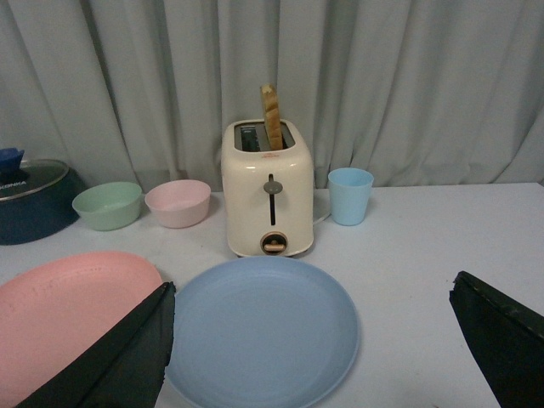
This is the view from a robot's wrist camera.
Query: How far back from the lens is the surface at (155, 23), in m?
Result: The surface at (155, 23) appears at a camera distance of 0.536 m.
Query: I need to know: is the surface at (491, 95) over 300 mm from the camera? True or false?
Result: true
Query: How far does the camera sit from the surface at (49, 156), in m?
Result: Seen from the camera, the surface at (49, 156) lies at a depth of 0.663 m.
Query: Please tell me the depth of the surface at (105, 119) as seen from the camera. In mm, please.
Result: The surface at (105, 119) has a depth from the camera of 620 mm.
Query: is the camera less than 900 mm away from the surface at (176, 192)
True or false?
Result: true
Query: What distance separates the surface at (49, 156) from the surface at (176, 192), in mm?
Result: The vector from the surface at (49, 156) to the surface at (176, 192) has a length of 258 mm.
